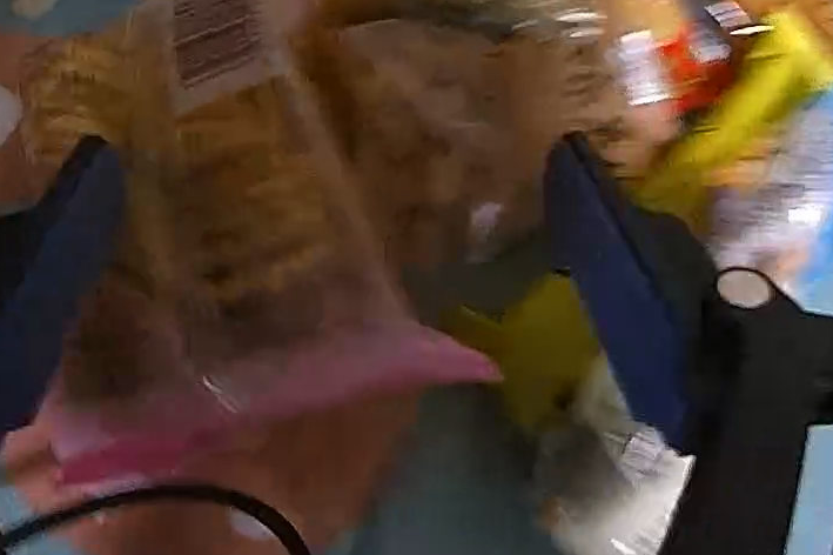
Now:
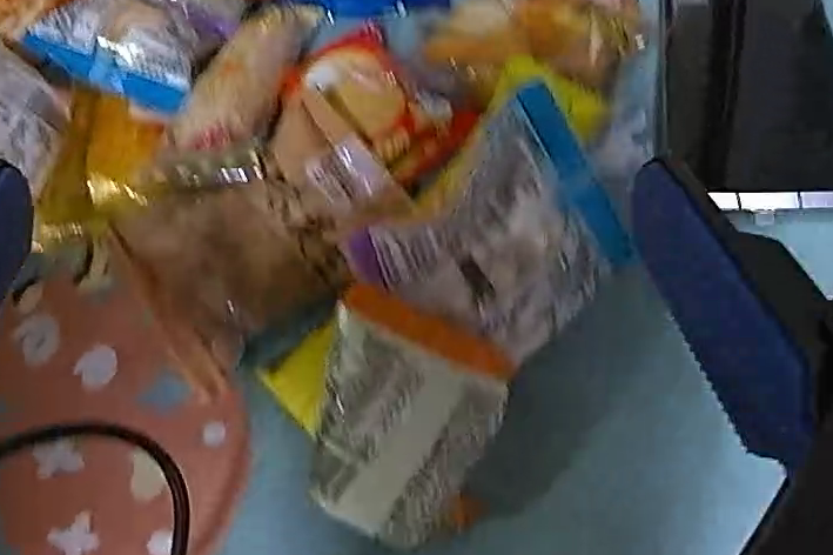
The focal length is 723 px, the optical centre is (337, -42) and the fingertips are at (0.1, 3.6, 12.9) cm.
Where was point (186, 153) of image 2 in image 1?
out of view
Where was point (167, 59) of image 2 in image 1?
out of view
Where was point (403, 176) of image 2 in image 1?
[678, 110]
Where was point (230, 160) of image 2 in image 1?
[533, 4]
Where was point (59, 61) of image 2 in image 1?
out of view
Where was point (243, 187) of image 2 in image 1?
[541, 46]
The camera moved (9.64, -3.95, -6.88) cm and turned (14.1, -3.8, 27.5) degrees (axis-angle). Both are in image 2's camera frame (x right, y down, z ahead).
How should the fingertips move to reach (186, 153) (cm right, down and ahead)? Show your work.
In image 1: out of view, so can't triangulate
Depth ≈ 22.7 cm
Right of the camera ≈ -4.9 cm
Down from the camera ≈ 6.4 cm
Offset = (right, down, depth) - fingertips = (-4.9, 6.4, 22.7) - (0.1, 3.6, 12.9) = (-5.0, 2.8, 9.8) cm
If I closed now, would that point be between the fingertips? no
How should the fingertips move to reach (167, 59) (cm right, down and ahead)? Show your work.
In image 1: out of view, so can't triangulate
Depth ≈ 26.3 cm
Right of the camera ≈ -6.3 cm
Down from the camera ≈ 3.8 cm
Offset = (right, down, depth) - fingertips = (-6.3, 3.8, 26.3) - (0.1, 3.6, 12.9) = (-6.4, 0.2, 13.4) cm
If I closed now, would that point be between the fingertips? no
